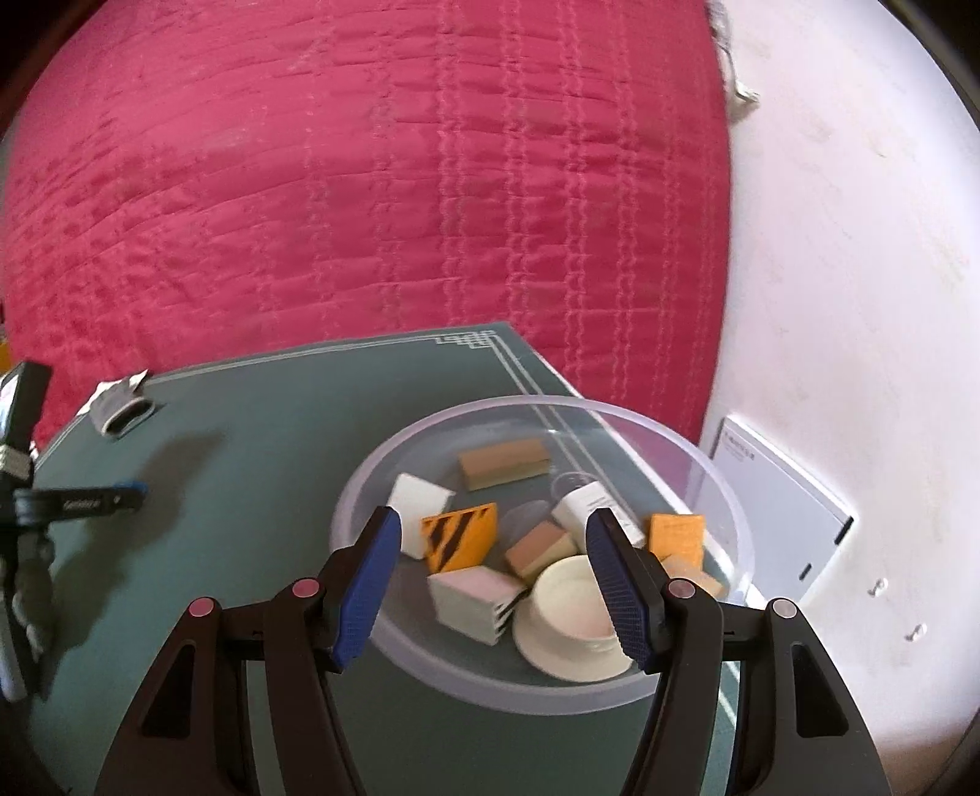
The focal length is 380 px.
The physical length of the wooden block located at (505, 463) comes to roughly 0.06m.
The breadth of the wooden block located at (505, 463) is about 0.03m.
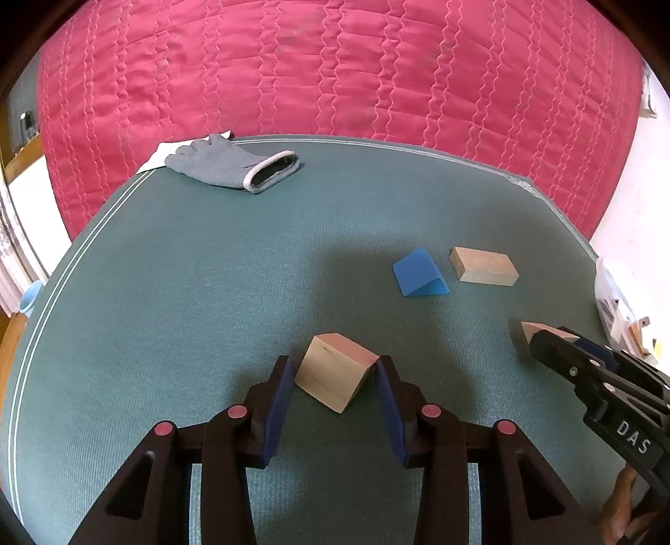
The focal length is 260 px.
The breadth of the wooden cube located at (336, 366) is about 0.03m.
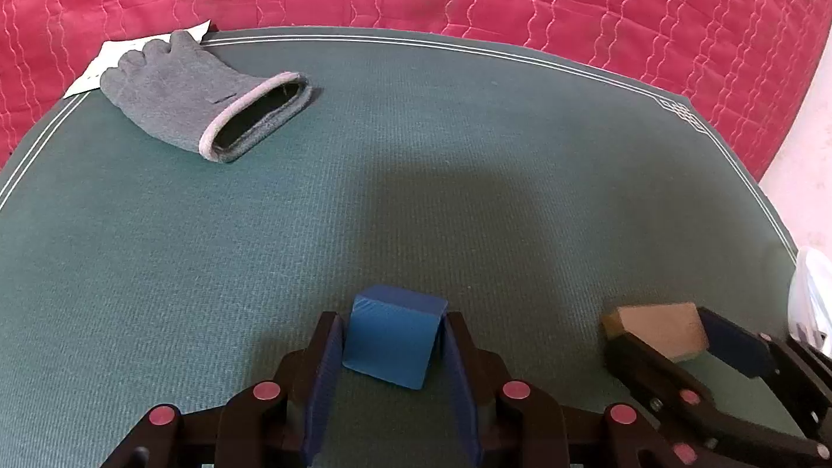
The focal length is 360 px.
The breadth of the blue block is about 0.03m.
